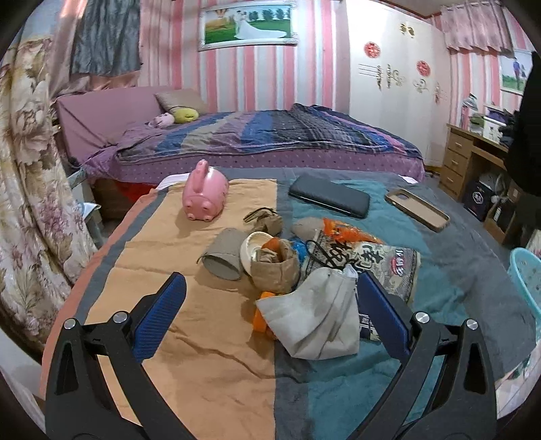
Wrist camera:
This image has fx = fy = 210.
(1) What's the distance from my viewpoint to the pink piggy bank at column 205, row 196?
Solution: 310 millimeters.
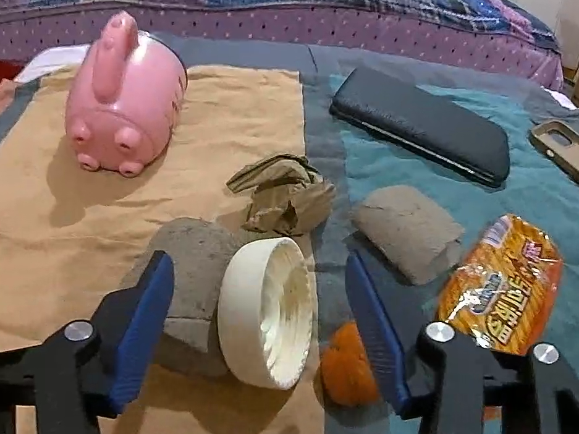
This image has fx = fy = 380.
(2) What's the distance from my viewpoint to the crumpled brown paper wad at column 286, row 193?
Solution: 197 millimeters.
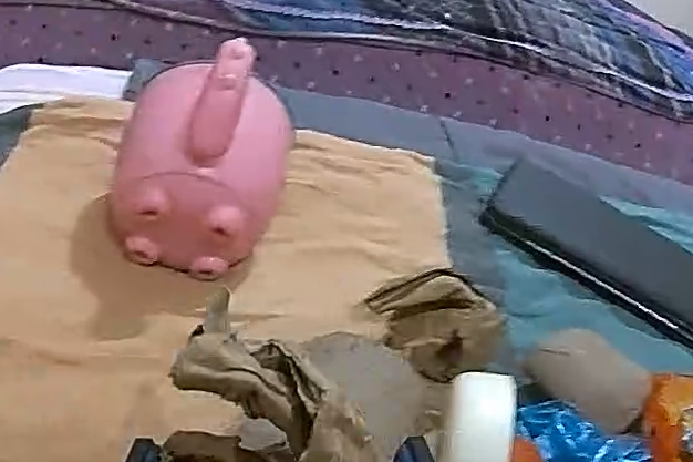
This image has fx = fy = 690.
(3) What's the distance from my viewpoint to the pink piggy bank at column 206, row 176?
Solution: 260 millimeters.
